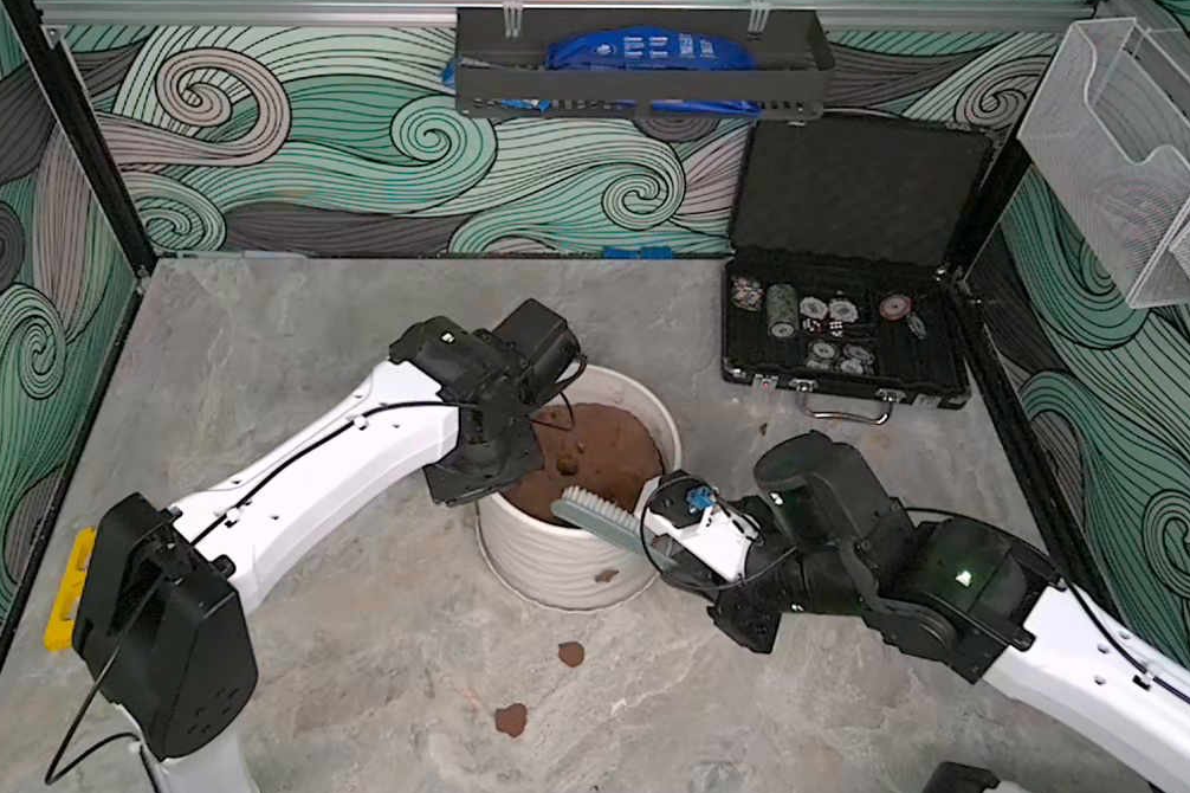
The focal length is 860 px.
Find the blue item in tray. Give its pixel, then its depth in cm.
(674, 49), 94.0 cm
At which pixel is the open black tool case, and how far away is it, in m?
(841, 296), 1.177 m
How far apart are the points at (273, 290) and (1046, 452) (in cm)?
103.3
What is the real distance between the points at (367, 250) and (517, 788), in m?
0.745
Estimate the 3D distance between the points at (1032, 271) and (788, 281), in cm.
30.4
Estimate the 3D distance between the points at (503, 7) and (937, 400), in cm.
69.5
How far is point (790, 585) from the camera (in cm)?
59.5
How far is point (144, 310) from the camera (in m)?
1.177
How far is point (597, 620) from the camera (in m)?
0.898
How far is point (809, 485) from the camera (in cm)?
54.3
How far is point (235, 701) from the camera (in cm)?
48.5
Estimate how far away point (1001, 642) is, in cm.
47.1
